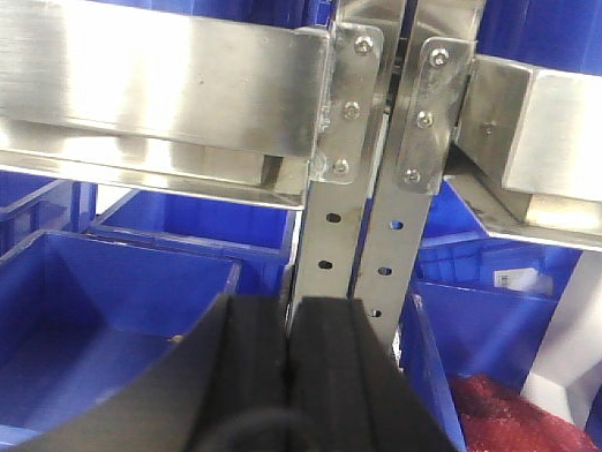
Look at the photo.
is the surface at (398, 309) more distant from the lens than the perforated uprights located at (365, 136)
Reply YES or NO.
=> YES.
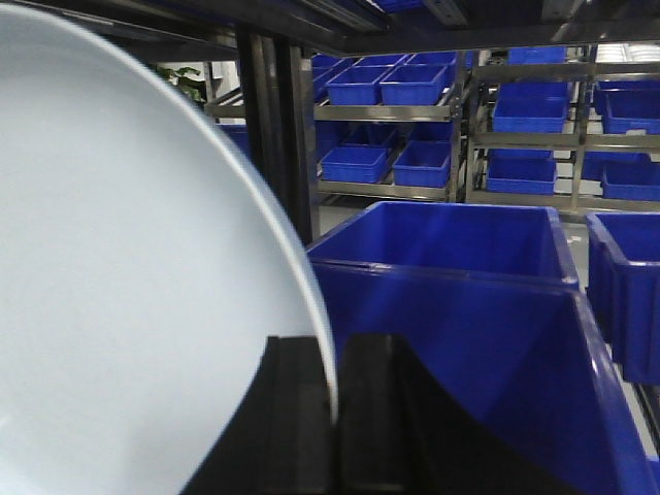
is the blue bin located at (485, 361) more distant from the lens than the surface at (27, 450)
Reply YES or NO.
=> YES.
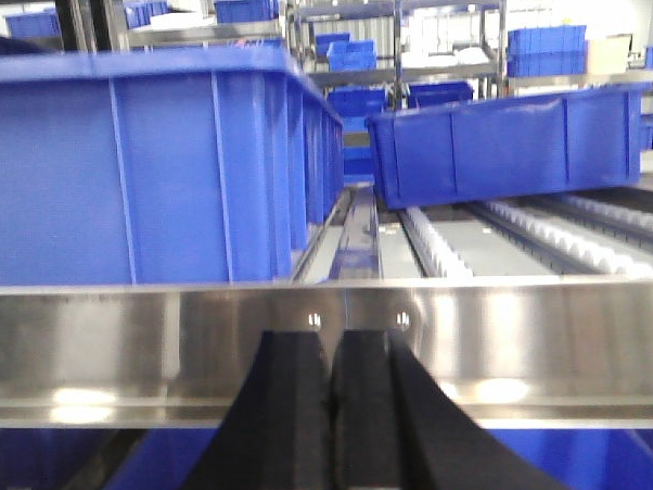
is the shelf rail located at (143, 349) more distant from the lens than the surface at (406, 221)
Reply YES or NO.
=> NO.
